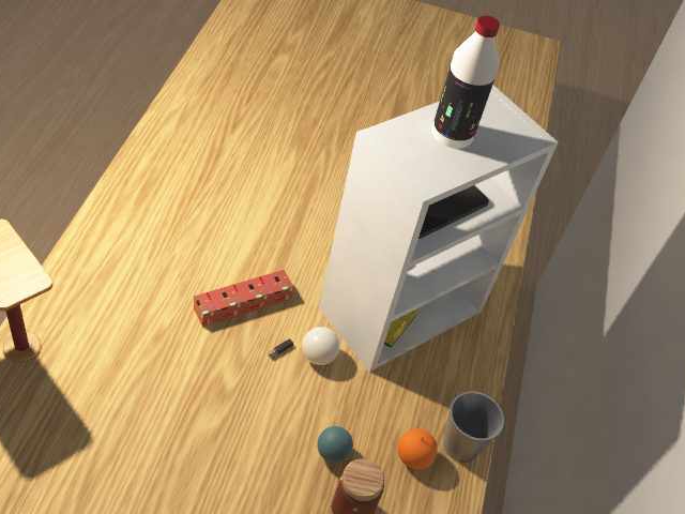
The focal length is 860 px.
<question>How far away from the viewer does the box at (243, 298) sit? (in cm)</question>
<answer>151 centimetres</answer>
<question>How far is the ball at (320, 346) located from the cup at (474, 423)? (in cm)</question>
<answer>28 centimetres</answer>
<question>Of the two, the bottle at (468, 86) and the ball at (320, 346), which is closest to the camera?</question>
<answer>the bottle</answer>
